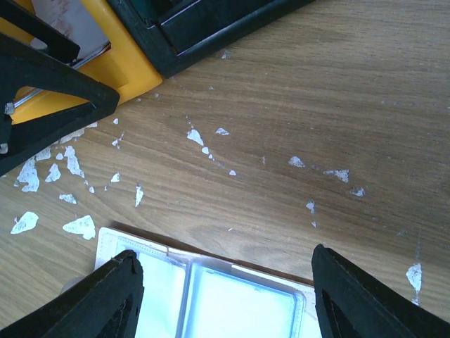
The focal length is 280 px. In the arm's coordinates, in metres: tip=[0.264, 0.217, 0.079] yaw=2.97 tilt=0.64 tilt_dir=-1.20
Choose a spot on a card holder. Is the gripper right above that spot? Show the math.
Card holder: pixel (211, 296)
Spot straight below the gripper: (270, 235)
Error right in the picture: about -0.035 m
Error up in the picture: about -0.038 m
Picture right, in the arm's axes = (cos(yaw), sin(yaw)) = (cos(2.97), sin(2.97)) = (-0.985, 0.171)
Picture up, in the arm's axes = (-sin(yaw), cos(yaw)) = (-0.171, -0.985)
Move = error right * picture right + error up * picture up = -0.035 * (-0.985, 0.171) + (-0.038) * (-0.171, -0.985) = (0.041, 0.031) m
Target = tip + move = (0.264, 0.217) + (0.041, 0.031) = (0.305, 0.248) m
Length of the move = sqrt(0.041^2 + 0.031^2) = 0.051 m
Lined up (within 0.02 m)? 0.051 >= 0.02, so no
